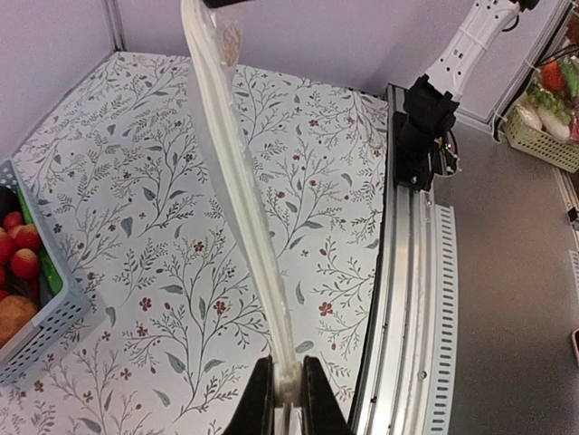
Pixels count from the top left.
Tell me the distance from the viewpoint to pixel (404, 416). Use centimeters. 30.3 centimeters
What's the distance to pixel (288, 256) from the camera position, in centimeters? 40.7 centimeters
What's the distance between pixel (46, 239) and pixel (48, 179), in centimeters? 21.2 centimeters
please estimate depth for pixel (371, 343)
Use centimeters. 35.4 centimeters
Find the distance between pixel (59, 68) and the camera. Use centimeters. 52.0 centimeters
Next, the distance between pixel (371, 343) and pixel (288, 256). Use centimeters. 15.8 centimeters
